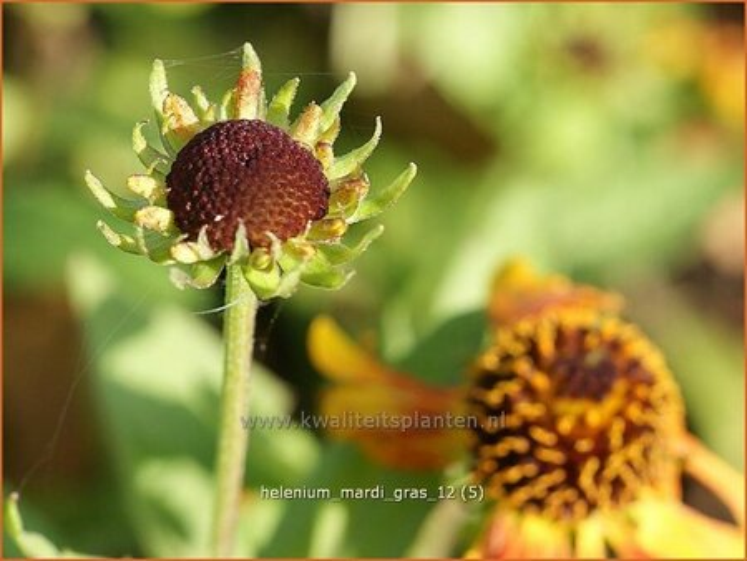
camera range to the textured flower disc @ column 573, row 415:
17.5 cm
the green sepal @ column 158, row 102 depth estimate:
13.6 cm
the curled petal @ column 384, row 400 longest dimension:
1.9 cm
